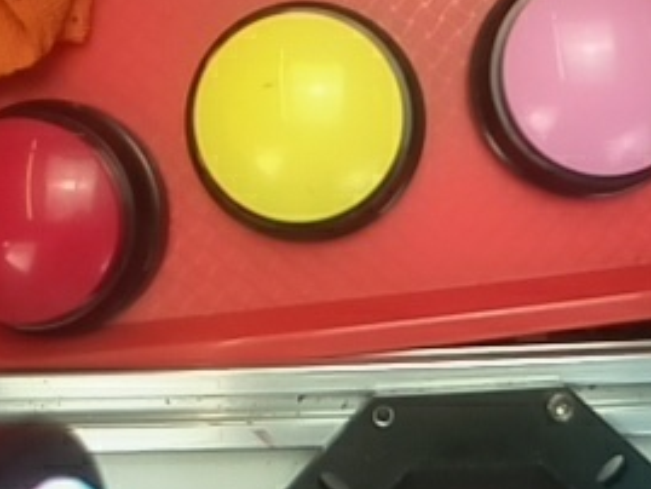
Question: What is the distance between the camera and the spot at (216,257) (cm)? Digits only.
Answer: 31.2

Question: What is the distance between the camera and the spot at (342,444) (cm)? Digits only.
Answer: 27.5

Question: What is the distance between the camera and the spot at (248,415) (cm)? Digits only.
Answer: 29.7

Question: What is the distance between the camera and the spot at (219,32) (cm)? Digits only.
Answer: 30.8

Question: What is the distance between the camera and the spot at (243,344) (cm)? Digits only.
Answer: 29.9

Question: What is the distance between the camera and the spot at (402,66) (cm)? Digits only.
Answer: 28.6

